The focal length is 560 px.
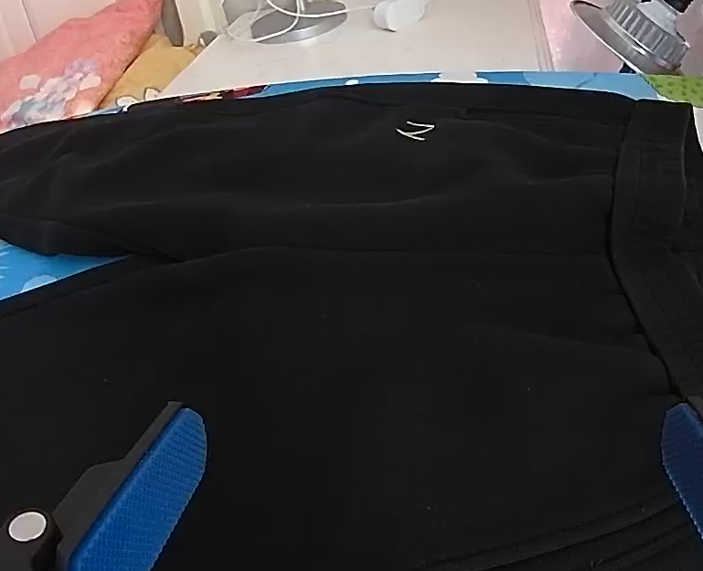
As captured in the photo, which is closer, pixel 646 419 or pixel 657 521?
pixel 657 521

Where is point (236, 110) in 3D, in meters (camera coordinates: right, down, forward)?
(-0.111, -0.161, 0.500)

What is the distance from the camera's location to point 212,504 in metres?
0.250

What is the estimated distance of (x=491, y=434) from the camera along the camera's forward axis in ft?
0.800

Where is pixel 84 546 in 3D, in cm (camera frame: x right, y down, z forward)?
(-4.3, 4.0, 7.4)

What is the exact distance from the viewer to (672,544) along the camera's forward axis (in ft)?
0.598

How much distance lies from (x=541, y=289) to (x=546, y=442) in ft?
0.303

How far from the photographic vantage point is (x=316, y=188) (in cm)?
38.1

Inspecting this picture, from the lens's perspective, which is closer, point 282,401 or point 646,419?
point 646,419

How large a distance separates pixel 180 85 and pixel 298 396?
589mm

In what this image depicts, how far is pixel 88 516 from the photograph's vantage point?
8.1 centimetres

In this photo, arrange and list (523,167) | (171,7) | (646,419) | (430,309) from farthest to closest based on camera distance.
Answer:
(171,7) → (523,167) → (430,309) → (646,419)

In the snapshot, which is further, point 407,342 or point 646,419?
point 407,342

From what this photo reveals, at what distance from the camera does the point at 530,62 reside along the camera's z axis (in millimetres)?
592

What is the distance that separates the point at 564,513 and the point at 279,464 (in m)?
0.131

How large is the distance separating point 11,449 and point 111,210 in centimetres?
19.0

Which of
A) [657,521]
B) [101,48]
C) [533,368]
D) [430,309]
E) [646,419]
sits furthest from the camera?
[101,48]

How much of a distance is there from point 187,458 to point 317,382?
0.559 ft

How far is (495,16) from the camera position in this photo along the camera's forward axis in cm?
69.8

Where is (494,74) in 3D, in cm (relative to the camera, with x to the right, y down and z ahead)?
(13.4, -20.4, 50.2)

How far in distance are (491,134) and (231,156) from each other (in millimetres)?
202

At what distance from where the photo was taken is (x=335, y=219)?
1.122 feet

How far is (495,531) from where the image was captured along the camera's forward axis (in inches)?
8.33
